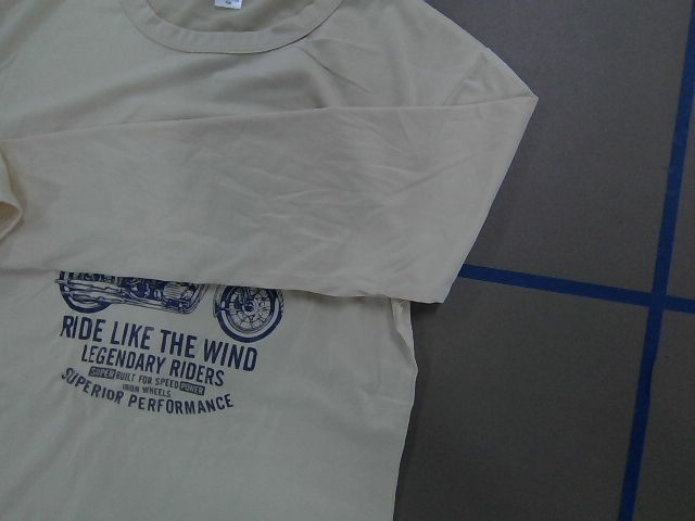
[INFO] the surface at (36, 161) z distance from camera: 39.1 cm
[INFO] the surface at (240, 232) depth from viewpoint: 37.5 cm
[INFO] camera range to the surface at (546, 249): 36.5 cm
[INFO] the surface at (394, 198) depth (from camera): 37.0 cm
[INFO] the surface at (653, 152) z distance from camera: 36.3 cm
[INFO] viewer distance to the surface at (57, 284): 38.5 cm
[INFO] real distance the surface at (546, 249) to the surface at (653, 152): 10.4 cm
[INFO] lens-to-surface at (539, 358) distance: 36.0 cm
